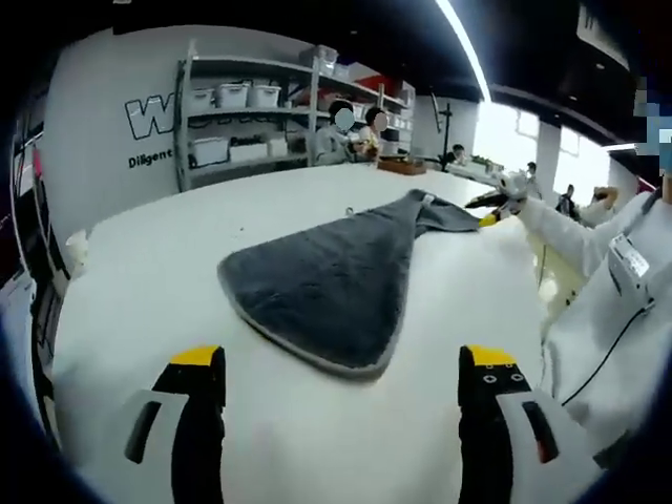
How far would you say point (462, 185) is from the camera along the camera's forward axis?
130.9 centimetres

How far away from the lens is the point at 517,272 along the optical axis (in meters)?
0.37

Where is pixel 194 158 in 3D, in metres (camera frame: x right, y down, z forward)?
(-1.449, -0.932, 1.727)

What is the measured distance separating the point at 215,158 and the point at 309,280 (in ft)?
7.39

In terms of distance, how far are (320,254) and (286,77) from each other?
10.062 feet

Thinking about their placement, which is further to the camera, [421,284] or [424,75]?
[424,75]

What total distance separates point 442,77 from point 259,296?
563.7 cm

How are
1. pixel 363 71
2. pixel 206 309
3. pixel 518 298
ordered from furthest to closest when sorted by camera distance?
pixel 363 71 → pixel 518 298 → pixel 206 309

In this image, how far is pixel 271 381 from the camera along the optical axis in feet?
0.58

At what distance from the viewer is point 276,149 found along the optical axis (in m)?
2.43

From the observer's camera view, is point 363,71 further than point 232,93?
Yes

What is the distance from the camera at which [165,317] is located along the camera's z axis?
0.22 meters

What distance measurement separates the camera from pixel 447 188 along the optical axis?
3.569 ft

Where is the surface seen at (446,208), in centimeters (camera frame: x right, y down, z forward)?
(34.8, -14.1, 66.1)

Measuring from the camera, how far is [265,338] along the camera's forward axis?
224 mm

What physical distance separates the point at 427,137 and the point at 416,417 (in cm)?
629.4

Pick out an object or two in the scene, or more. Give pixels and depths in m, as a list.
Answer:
- pale stitched hem (351, 372): 0.189 m

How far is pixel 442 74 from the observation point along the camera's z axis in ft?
10.78
